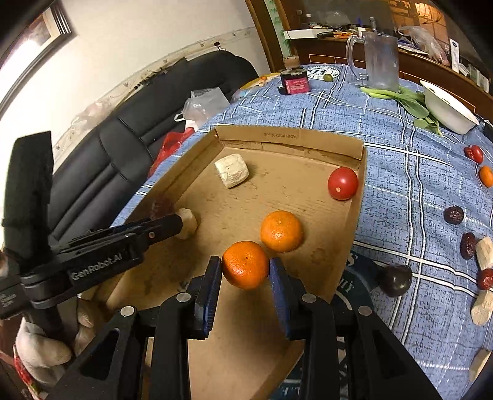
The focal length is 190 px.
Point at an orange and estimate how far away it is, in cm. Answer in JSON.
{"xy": [281, 231], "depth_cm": 13.9}
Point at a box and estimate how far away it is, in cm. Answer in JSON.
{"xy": [354, 215], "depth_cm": 12.5}
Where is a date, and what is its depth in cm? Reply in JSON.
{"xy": [162, 206], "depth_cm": 22.3}
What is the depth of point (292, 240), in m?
0.137
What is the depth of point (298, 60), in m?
0.270
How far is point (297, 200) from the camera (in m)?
0.181
